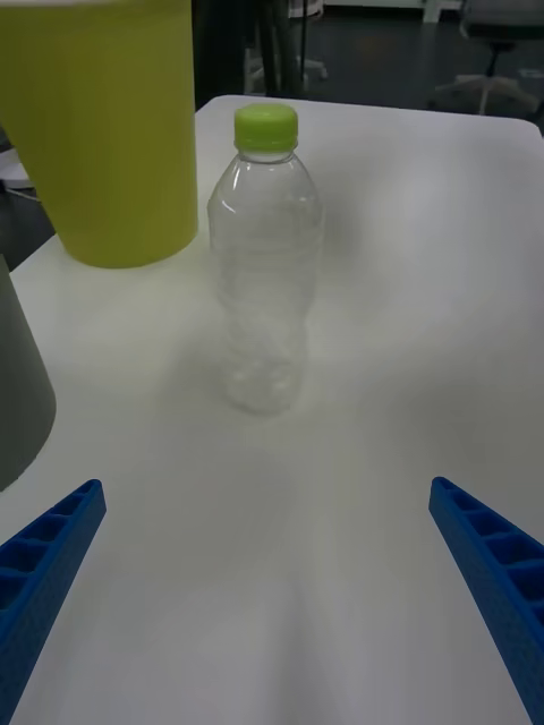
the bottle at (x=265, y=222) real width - 6.0 cm.
